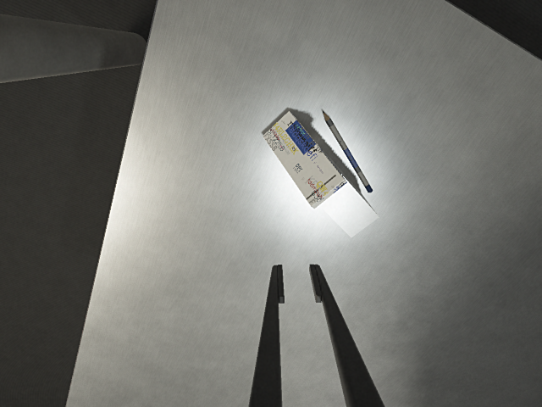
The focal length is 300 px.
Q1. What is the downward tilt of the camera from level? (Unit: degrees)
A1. 62°

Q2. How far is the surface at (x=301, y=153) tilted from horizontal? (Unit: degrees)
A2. 53°

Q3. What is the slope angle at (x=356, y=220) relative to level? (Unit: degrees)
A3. 0°

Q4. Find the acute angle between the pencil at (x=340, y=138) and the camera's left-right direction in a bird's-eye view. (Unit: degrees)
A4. 55°

